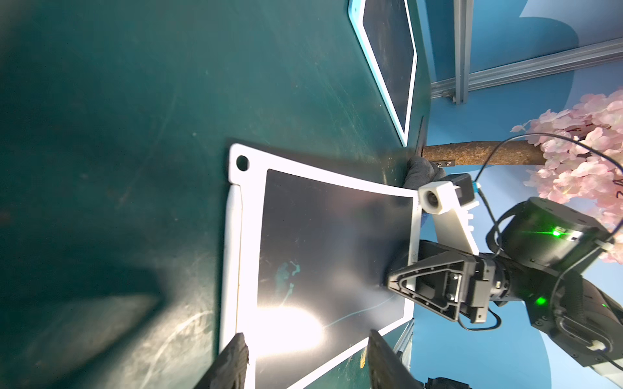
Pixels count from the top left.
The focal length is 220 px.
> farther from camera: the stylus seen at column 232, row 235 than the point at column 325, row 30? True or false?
false
